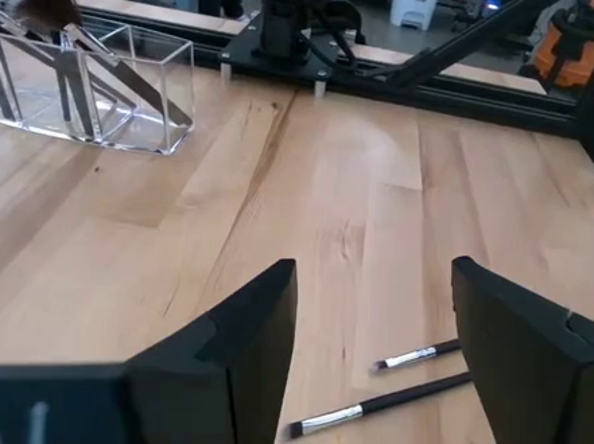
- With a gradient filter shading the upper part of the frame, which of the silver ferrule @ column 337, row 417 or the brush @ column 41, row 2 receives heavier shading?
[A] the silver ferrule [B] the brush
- B
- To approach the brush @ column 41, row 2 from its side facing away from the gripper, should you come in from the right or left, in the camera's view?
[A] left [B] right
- A
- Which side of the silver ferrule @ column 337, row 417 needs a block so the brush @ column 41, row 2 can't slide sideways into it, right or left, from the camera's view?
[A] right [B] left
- B
